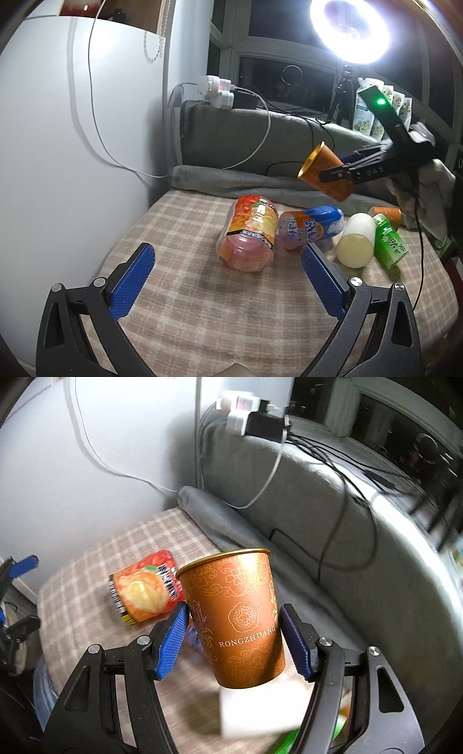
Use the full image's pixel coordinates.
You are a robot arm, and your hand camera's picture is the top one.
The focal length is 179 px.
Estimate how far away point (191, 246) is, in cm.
28.1
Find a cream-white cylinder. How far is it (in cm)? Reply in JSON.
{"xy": [357, 240], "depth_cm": 22.9}
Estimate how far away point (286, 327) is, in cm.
16.8
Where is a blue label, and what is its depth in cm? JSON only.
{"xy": [309, 225], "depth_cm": 26.4}
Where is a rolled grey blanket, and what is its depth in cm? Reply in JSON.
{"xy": [220, 183], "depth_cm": 40.3}
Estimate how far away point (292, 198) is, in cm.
38.8
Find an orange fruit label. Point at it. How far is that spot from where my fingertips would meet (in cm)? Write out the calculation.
Where the fingertips would meet: pixel (228, 239), depth ≈ 13.1 cm
Orange fruit label: pixel (249, 233), depth ≈ 20.9 cm
Ahead = object depth - fingertip depth = 20.9 - 13.1 = 7.8 cm
Right of the fingertips ≈ 2.5 cm
Down from the fingertips ≈ 1.4 cm
Straight-line distance = √(ahead² + right² + down²) = √(7.8² + 2.5² + 1.4²) = 8.3 cm
